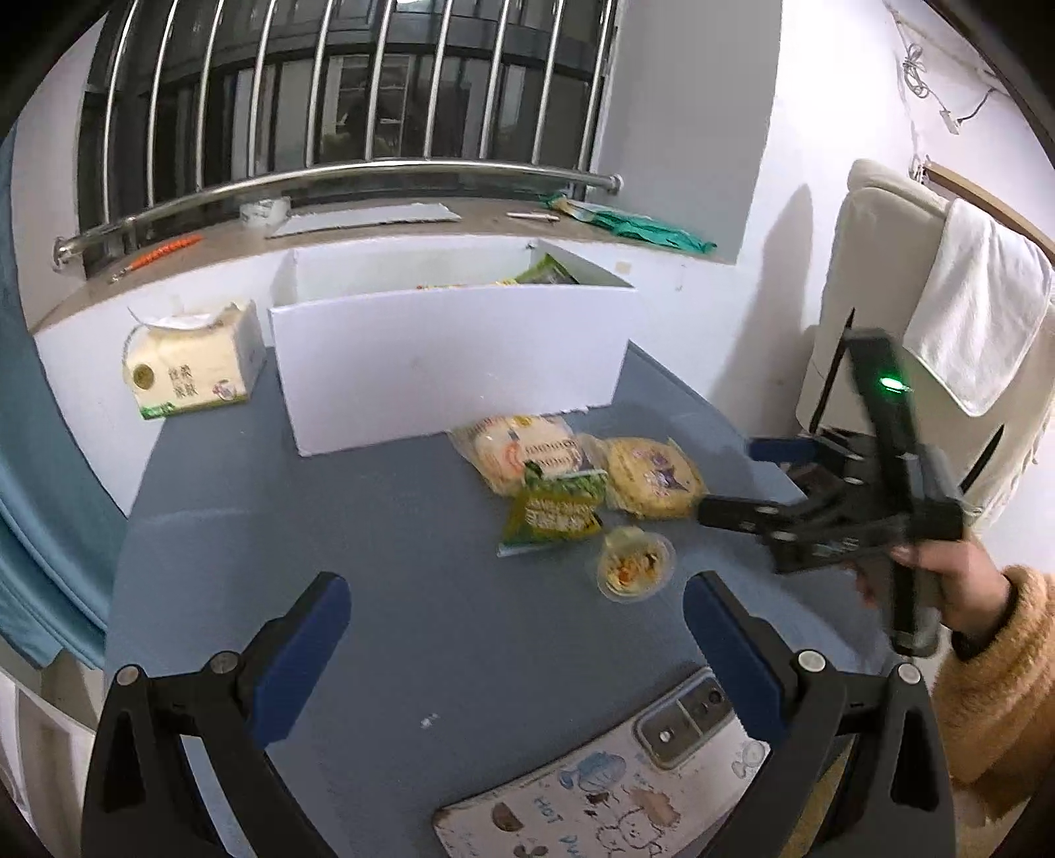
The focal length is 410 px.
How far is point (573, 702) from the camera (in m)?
0.174
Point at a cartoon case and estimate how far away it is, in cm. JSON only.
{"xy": [607, 786], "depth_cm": 13.2}
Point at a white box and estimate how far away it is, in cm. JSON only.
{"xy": [449, 357], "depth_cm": 28.1}
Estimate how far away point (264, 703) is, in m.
0.056
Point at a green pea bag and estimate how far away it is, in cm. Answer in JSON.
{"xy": [554, 509], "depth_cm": 23.2}
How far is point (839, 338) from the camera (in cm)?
57.6
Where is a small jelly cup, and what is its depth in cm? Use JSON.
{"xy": [633, 561], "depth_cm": 21.4}
